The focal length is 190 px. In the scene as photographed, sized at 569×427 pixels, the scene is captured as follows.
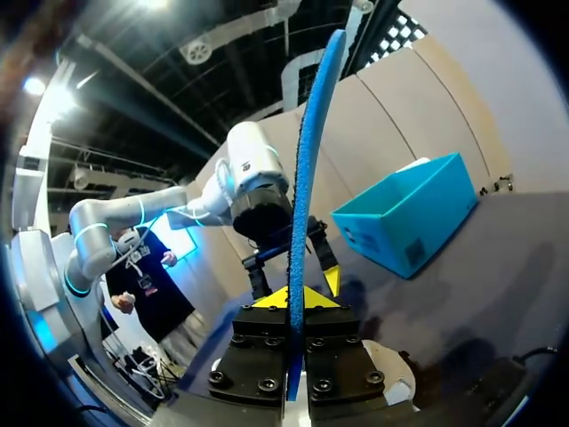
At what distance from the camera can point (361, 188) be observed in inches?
71.10

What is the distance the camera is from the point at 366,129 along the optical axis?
164.7cm

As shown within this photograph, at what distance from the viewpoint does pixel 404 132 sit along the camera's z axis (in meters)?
1.542

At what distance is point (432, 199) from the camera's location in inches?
11.69

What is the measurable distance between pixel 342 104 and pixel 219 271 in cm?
225.0

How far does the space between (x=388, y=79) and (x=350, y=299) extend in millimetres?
2092

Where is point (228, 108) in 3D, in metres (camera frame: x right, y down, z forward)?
(-1.921, -3.110, 4.352)

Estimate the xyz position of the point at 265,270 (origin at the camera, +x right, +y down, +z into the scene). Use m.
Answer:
(-0.325, 0.529, 1.838)

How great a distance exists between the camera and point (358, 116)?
1634 mm

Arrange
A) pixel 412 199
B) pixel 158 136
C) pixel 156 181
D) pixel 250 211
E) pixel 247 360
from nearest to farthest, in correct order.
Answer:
pixel 247 360
pixel 250 211
pixel 412 199
pixel 158 136
pixel 156 181

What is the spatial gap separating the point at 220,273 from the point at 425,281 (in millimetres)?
2059

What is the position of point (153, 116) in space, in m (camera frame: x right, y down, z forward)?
(-3.262, -2.307, 2.825)

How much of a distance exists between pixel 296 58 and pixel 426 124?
12.646 feet

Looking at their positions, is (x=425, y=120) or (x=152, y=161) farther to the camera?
(x=152, y=161)

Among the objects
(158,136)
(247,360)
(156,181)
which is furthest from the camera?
(156,181)

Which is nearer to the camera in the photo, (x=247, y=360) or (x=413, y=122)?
(x=247, y=360)

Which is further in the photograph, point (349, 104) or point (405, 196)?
point (349, 104)

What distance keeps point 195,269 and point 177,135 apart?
3.994 meters

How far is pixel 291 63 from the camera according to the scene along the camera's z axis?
352.0 cm

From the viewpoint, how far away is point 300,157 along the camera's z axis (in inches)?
2.98

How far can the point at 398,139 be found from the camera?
1582 mm

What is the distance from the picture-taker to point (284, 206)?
0.245 metres

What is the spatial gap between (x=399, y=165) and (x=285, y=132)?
119.3 cm
